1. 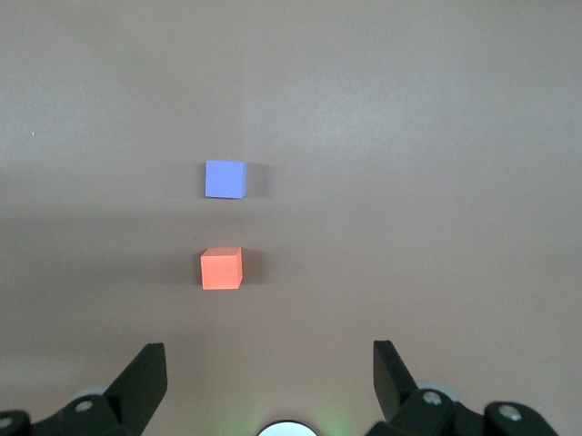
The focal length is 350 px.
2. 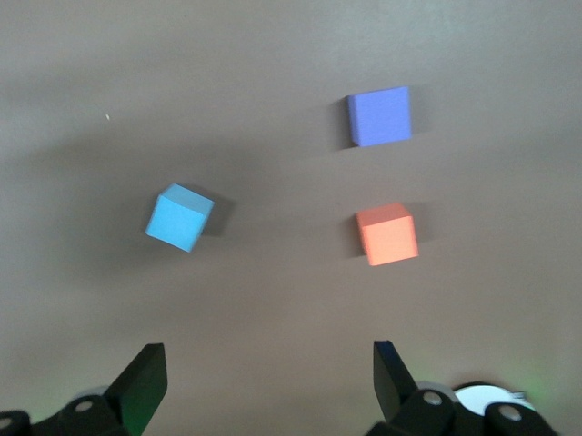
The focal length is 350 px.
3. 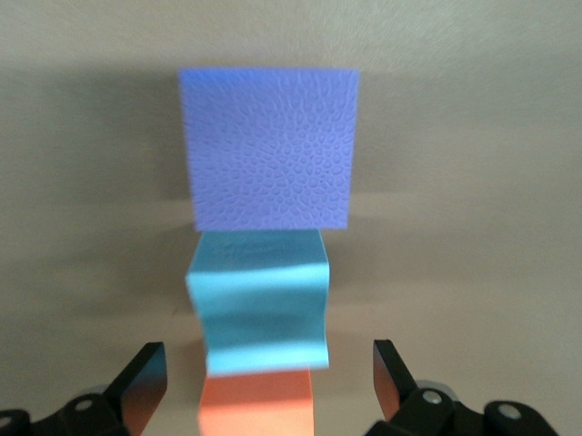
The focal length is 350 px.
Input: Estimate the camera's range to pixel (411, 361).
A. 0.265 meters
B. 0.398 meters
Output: A
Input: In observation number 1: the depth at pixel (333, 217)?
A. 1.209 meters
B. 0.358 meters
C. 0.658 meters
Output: C
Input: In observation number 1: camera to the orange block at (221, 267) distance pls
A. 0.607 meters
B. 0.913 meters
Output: A
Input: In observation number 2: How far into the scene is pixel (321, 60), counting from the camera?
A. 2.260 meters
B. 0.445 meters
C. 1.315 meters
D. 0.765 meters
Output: B
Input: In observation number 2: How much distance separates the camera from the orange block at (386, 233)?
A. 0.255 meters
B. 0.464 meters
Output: B
